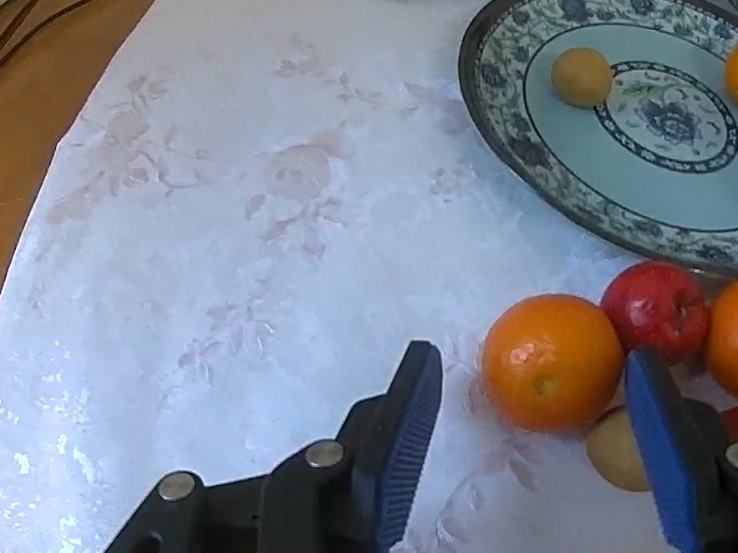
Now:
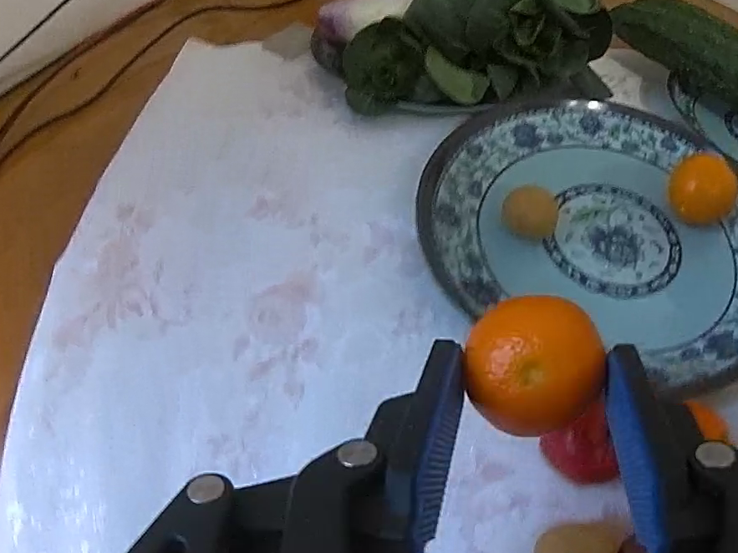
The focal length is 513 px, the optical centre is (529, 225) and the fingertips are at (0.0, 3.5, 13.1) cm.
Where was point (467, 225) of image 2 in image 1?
[513, 87]
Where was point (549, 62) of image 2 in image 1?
out of view
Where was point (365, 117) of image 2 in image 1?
out of view
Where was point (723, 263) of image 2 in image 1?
out of view
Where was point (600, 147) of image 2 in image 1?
[652, 28]
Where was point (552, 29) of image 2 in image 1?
out of view
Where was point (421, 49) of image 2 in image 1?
out of view
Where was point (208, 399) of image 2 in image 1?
[214, 267]
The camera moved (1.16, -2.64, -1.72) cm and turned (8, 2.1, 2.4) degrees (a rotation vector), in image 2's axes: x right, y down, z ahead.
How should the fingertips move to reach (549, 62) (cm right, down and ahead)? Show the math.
Match in image 1: out of view, so can't triangulate
Estimated depth: about 29.3 cm
Right of the camera: about 1.2 cm
Down from the camera: about -9.7 cm
Offset = (right, down, depth) - fingertips = (1.2, -9.7, 29.3) - (0.0, 3.5, 13.1) = (1.2, -13.2, 16.2) cm
Between the fingers? no
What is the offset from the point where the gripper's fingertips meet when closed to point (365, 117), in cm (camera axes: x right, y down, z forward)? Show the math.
Match in image 1: out of view, so can't triangulate
Estimated depth: about 25.2 cm
Right of the camera: about -8.5 cm
Down from the camera: about -5.6 cm
Offset = (right, down, depth) - fingertips = (-8.5, -5.6, 25.2) - (0.0, 3.5, 13.1) = (-8.5, -9.1, 12.1) cm
Between the fingers? no
